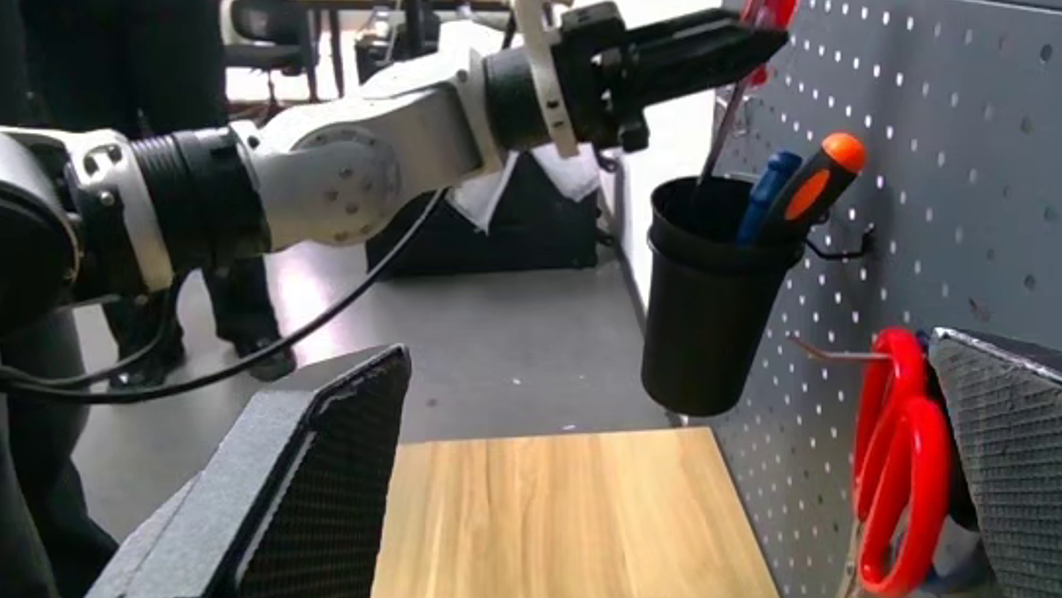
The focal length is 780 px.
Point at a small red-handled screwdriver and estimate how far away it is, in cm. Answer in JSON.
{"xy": [833, 167], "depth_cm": 34.7}
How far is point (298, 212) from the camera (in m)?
0.337
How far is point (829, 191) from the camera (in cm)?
35.4
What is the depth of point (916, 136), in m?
0.345
